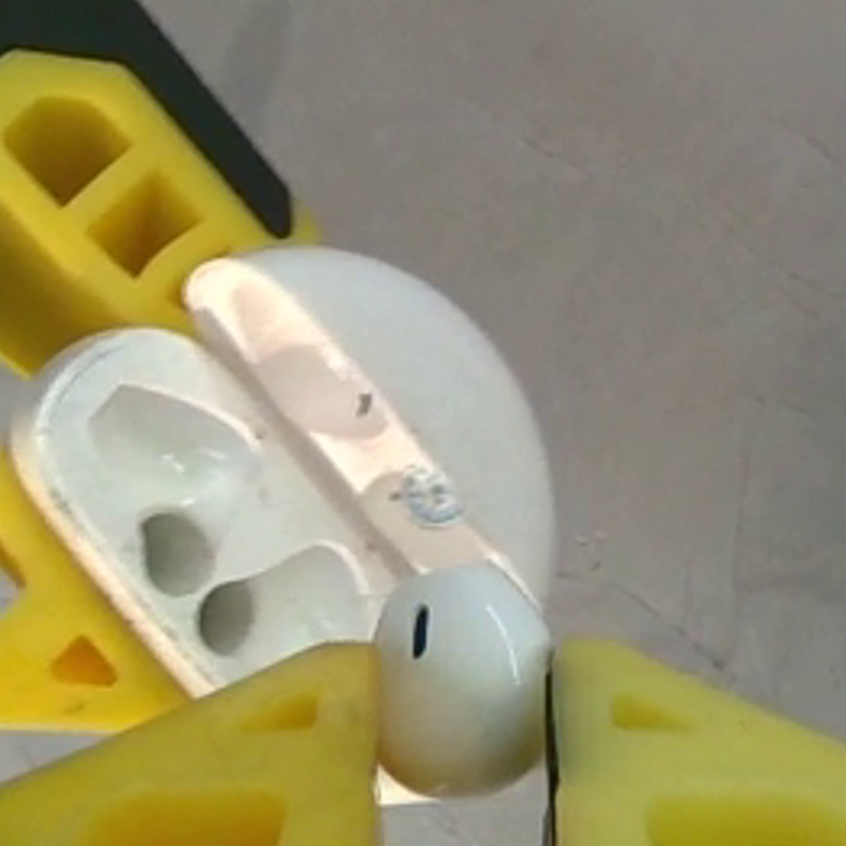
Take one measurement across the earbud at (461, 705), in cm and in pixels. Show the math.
Physical span ≈ 1.5 cm
Endpoints: (461, 569), (461, 795)
Apparent span = 795 - 569 = 226 px
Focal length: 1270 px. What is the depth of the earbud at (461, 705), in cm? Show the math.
Distance from the camera = focal length · physical span / apparent span = 1270 · 1.5 / 226 = 8.4 cm
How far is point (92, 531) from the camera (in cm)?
11.2
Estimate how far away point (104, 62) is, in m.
0.13
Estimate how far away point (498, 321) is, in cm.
29.6
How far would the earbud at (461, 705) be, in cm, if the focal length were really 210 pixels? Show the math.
Distance from the camera = focal length · physical span / apparent span = 210 · 1.5 / 226 = 1.4 cm
